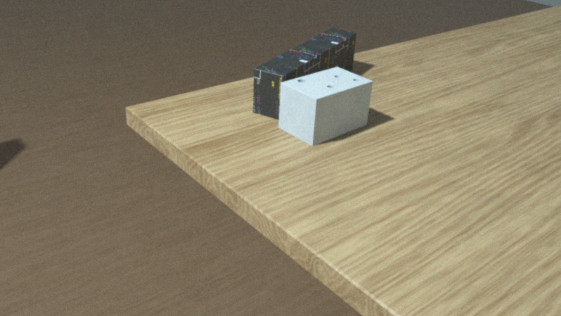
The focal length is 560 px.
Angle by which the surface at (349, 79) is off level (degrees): 0 deg
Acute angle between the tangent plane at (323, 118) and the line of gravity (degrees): 0 deg
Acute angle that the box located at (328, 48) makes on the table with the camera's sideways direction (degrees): 60 deg
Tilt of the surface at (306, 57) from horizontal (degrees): 1 deg
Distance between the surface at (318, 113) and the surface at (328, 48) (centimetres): 19.9 cm
